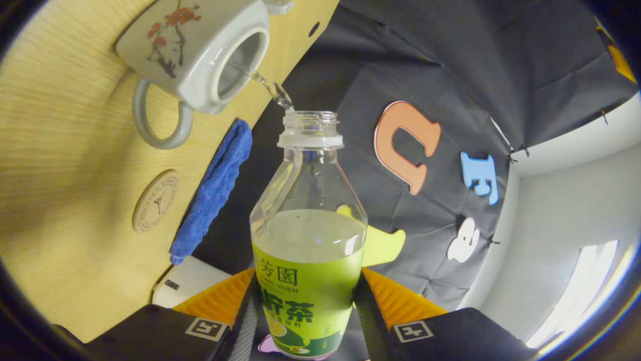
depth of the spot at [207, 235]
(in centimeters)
Close to 58.5 cm.
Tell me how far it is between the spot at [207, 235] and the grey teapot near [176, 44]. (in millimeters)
approx 640 mm
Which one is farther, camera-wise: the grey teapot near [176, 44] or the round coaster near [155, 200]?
The round coaster is more distant.
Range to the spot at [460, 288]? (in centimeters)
93.8 cm.
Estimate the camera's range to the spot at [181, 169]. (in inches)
About 11.4 in.
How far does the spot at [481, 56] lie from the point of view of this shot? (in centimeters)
Around 57.5 cm.
